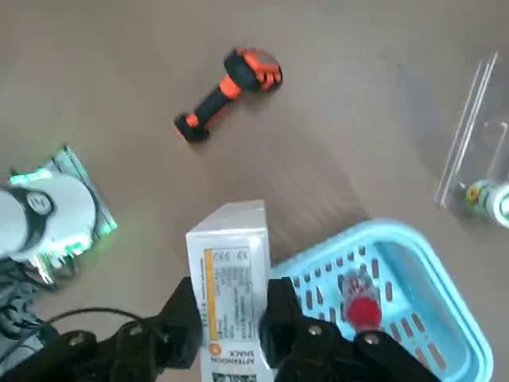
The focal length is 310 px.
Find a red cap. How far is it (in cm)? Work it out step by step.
Location: (363, 301)
Opposite edges: (346, 315), (381, 312)
Size in pixels = √((381 − 346)² + (315 − 312)²) = 35 px
Real size ≈ 4.6 cm
Distance from the camera = focal length × real size ÷ size in pixels = 310 × 4.6 ÷ 35 = 40.7 cm
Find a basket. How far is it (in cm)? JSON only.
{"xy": [421, 255], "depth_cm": 34.8}
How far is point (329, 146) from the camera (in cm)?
52.7
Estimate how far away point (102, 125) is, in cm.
61.8
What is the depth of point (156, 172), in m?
0.60
